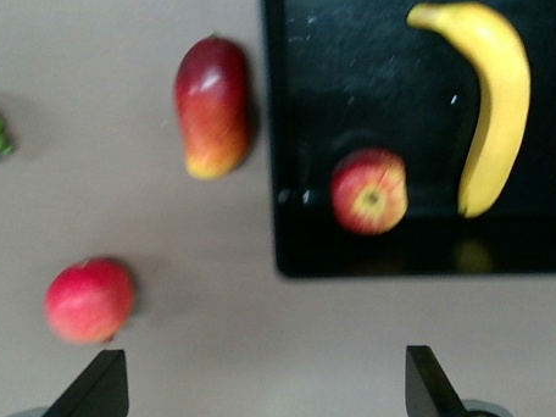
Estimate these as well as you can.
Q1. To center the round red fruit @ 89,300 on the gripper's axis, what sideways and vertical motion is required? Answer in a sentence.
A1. In the gripper's frame, pointing the fingers straight at the round red fruit @ 89,300 calls for a shift of 18.4 centimetres to the left and 7.3 centimetres down.

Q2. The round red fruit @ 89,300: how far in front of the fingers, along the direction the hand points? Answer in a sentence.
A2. For the fingertips to be even with the round red fruit @ 89,300, the arm must advance 26.5 centimetres.

